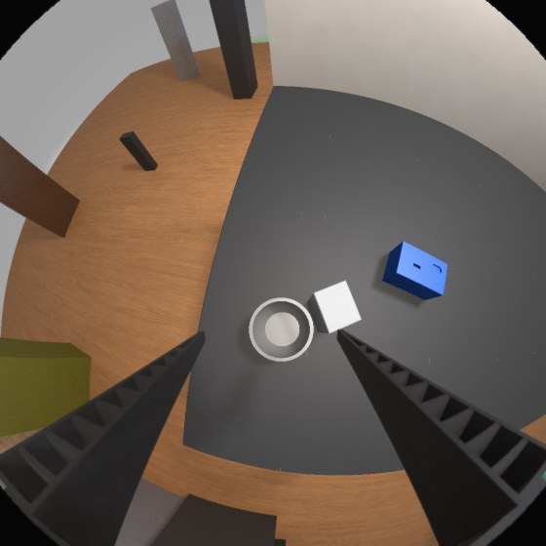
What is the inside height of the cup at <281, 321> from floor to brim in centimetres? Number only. 4.2
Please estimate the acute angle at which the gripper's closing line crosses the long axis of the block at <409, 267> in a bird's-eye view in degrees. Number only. 25
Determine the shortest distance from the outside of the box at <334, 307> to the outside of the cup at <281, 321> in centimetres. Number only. 0.6
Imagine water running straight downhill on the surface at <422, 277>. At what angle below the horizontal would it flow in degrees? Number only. 1
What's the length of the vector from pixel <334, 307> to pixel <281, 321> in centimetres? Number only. 9.0
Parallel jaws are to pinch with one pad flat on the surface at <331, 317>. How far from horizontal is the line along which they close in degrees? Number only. 90
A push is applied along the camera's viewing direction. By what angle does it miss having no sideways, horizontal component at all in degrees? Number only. 15
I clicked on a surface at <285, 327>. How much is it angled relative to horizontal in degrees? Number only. 0
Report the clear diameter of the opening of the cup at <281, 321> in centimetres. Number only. 6.0
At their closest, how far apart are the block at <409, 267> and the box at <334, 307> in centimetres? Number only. 7.6
